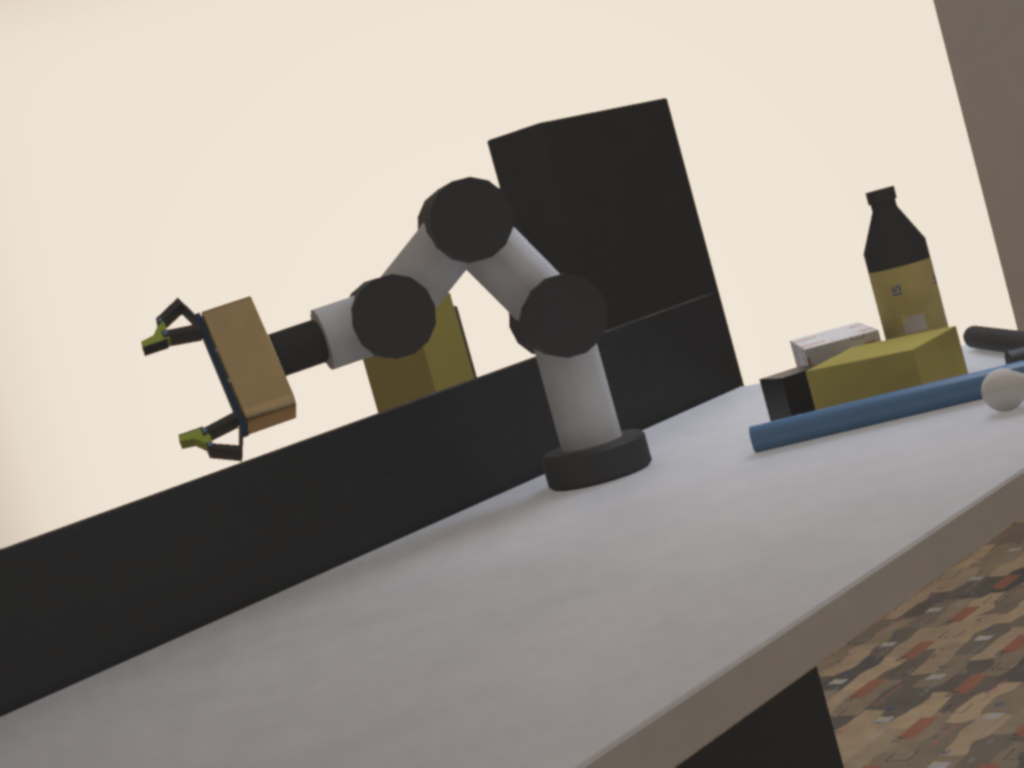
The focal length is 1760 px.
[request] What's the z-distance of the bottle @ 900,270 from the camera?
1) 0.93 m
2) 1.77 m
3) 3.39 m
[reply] 2) 1.77 m
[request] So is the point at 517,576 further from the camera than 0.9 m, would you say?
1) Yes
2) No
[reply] 1) Yes
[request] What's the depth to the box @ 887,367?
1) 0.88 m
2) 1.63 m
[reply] 2) 1.63 m
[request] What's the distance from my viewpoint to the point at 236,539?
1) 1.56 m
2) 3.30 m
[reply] 1) 1.56 m
